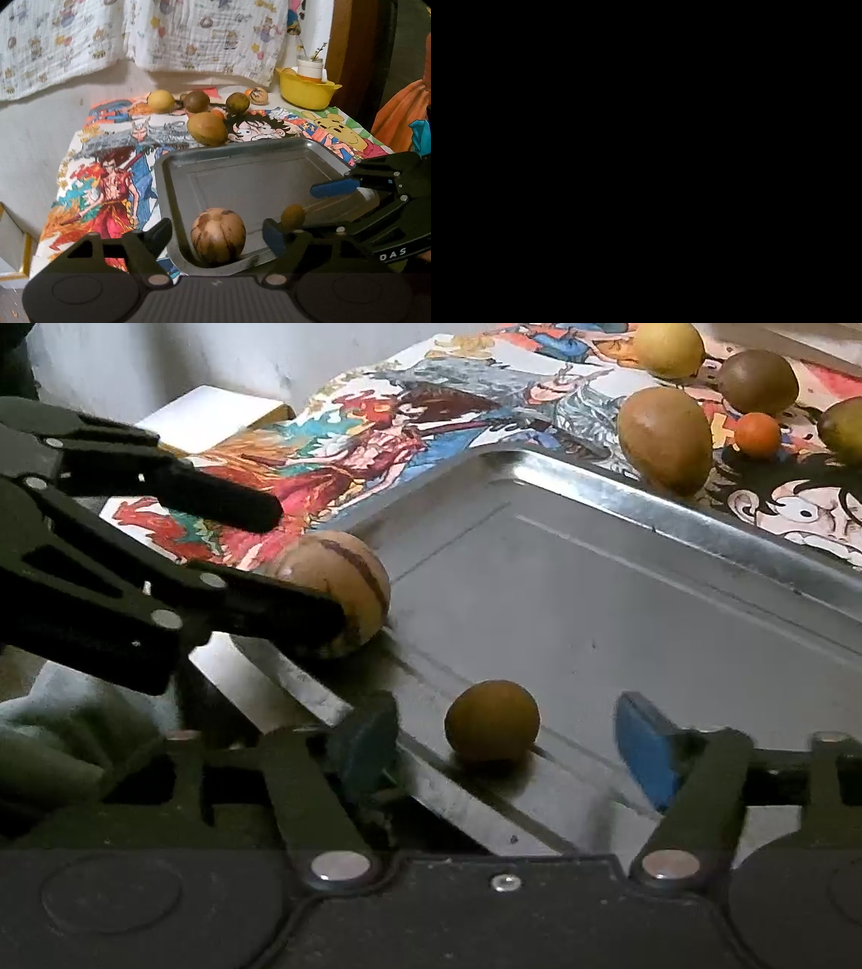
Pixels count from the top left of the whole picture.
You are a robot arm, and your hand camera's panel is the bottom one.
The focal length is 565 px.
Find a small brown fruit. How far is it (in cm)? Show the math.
Location: (491, 722)
Opposite edges: (445, 724), (539, 719)
Span in pixels = sqrt((539 - 445)^2 + (724 - 719)^2) = 94 px
Physical span ≈ 3.0 cm
Distance = focal length * physical span / span in pixels = 565 * 3.0 / 94 = 18.0 cm
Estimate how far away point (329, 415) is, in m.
0.379
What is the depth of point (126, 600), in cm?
10.1
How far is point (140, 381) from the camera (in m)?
1.405
